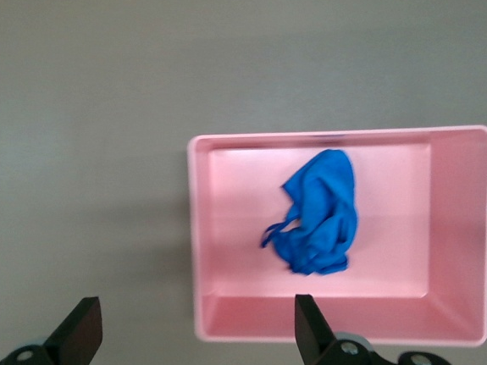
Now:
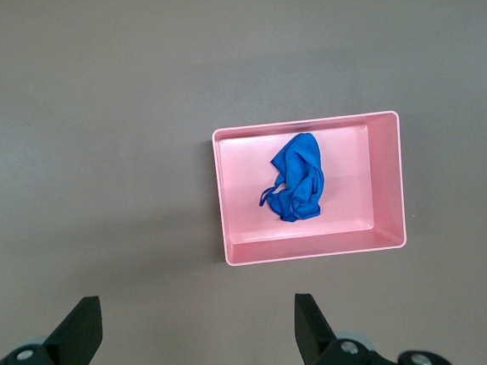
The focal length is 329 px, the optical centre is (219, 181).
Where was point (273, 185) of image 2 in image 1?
[282, 220]
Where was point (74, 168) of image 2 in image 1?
[16, 173]
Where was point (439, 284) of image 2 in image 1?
out of view
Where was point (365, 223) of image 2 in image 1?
[414, 287]
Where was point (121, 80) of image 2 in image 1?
[84, 59]
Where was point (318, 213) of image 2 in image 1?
[343, 267]
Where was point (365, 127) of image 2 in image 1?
[427, 147]
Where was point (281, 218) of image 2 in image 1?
[290, 268]
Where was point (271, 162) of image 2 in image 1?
[282, 186]
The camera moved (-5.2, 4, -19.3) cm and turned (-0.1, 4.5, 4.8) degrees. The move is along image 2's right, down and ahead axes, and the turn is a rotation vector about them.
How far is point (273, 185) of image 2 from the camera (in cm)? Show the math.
In image 1: (282, 220)
Lens distortion: small
Corrected for the turn = (282, 220) rotated by (0.1, -4.5, -4.8) degrees = (259, 215)
Disparity in y = 215 - 185 = 30 px
Pixels from centre = 215 - 181 = 34 px
Depth = (focal length * move down - pixels from centre * move ahead) / disparity = (329 * 4 - 34 * (-19.3)) / 30 = (1316 - (-656.2)) / 30 = 1972.2 / 30 = 65.7 cm
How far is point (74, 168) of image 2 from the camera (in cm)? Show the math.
In image 1: (16, 173)
Lens distortion: small
Corrected for the turn = (16, 173) rotated by (0.1, -4.5, -4.8) degrees = (-22, 191)
Disparity in x = -22 - 74 = -96 px
Pixels from centre = -22 - 219 = -241 px
Depth = (focal length * move right - pixels from centre * move ahead) / disparity = (329 * (-5.2) - (-241) * (-19.3)) / (-96) = (-1710.8 - 4651.3) / (-96) = -6362.1 / (-96) = 66.3 cm
